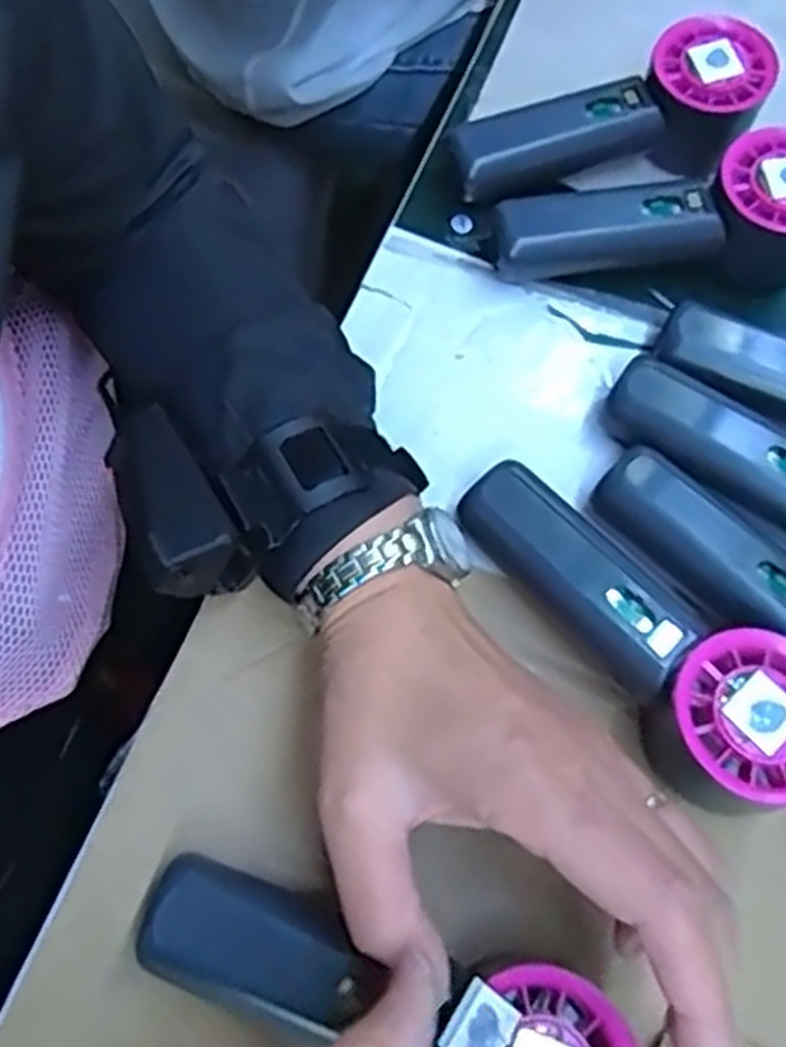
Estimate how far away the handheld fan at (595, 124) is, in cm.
45.5
